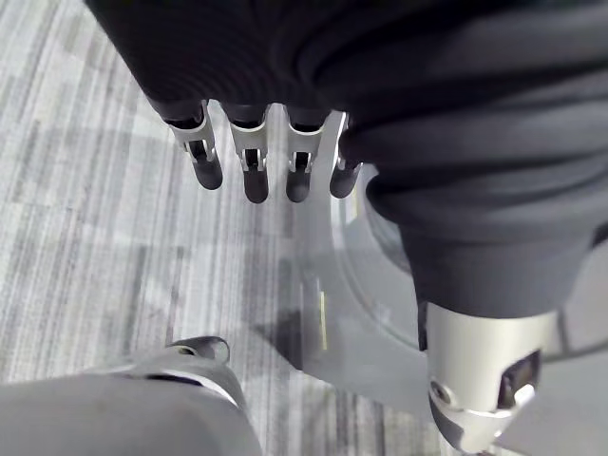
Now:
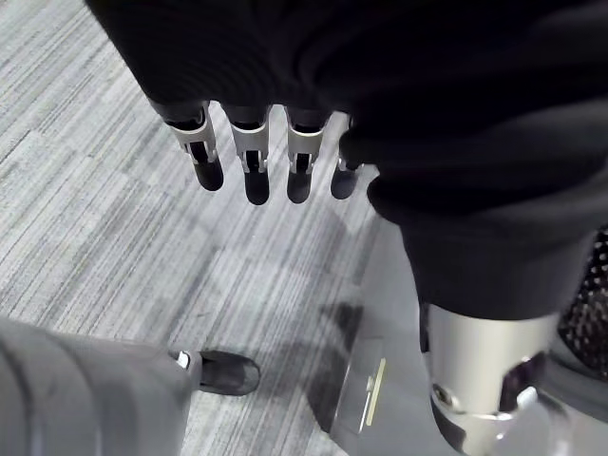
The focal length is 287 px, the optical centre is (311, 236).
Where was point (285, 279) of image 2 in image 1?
[222, 254]
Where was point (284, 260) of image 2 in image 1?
[215, 237]
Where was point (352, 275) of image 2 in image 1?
[283, 229]
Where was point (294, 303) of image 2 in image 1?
[238, 273]
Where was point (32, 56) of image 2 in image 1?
out of view
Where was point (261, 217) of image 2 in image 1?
[178, 202]
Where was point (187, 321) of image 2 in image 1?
[142, 325]
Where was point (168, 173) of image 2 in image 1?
[64, 190]
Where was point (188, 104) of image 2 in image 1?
on the gripper
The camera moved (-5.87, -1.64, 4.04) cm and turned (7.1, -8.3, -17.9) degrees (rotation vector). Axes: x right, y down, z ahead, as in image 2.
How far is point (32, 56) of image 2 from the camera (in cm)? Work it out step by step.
In image 1: out of view, so can't triangulate
Depth ≈ 60.9 cm
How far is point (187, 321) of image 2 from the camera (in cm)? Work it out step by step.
In image 1: (142, 325)
Lens distortion: small
Corrected for the turn = (142, 325) rotated by (-7.1, 8.3, 17.9) degrees = (166, 308)
Shift in x = 166 − 187 = -21 px
Pixels from centre = 166 − 311 = -145 px
Depth = (focal length × move right − pixels from centre × move ahead) / shift = (287 × (-5.87) − (-145) × 4.04) / (-21) = (-1684.69 − (-585.8)) / (-21) = -1098.89 / (-21) = 52.3 cm
